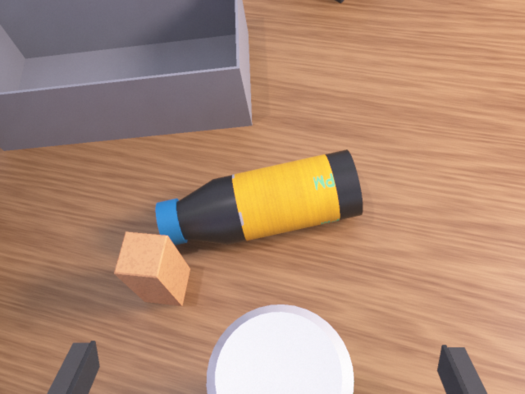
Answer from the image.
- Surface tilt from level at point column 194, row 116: 90 deg
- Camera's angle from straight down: 28 deg
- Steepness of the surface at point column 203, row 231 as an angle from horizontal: 65 deg
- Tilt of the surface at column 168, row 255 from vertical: 0 deg
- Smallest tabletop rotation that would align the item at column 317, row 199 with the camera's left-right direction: 11 deg
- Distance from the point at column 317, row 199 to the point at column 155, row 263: 4 inches
